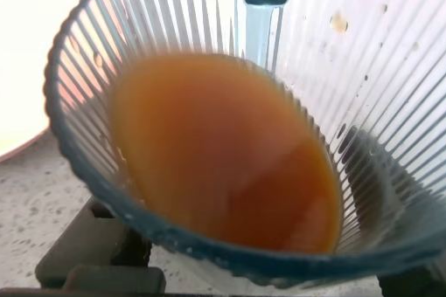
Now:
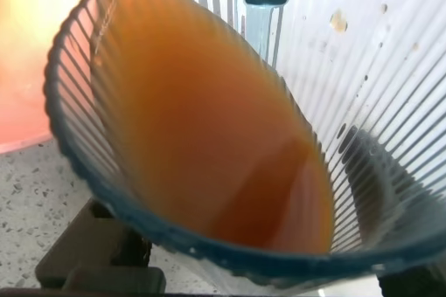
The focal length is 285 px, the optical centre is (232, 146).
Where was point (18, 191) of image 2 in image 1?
[35, 212]
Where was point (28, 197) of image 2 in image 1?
[44, 216]
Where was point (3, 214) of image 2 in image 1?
[26, 232]
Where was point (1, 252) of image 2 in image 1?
[29, 263]
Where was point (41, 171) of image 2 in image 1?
[52, 193]
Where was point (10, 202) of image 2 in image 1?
[29, 222]
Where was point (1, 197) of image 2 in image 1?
[22, 219]
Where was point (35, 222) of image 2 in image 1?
[54, 236]
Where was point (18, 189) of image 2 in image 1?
[35, 211]
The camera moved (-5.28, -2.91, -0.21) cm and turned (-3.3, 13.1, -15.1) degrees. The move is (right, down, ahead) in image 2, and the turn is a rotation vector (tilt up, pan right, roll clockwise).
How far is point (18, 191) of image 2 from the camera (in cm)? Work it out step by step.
Match in image 1: (35, 212)
Lens distortion: small
With the camera's turn undone = (35, 212) rotated by (3.3, -13.1, 15.1) degrees = (-91, 133)
Parallax in x = -91 - 18 = -109 px
Pixels from centre = -91 - 232 = -323 px
Depth = (focal length · move right - pixels from centre · move ahead) / parallax = (285 · (-5.28) - (-323) · (-0.21)) / (-109) = (-1504.8 - 67.83) / (-109) = -1572.63 / (-109) = 14.4 cm
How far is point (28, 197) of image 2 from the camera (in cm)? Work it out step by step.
Match in image 1: (44, 216)
Lens distortion: small
With the camera's turn undone = (44, 216) rotated by (3.3, -13.1, 15.1) degrees = (-79, 141)
Parallax in x = -79 - 28 = -107 px
Pixels from centre = -79 - 232 = -311 px
Depth = (focal length · move right - pixels from centre · move ahead) / parallax = (285 · (-5.28) - (-311) · (-0.21)) / (-107) = (-1504.8 - 65.31) / (-107) = -1570.11 / (-107) = 14.7 cm
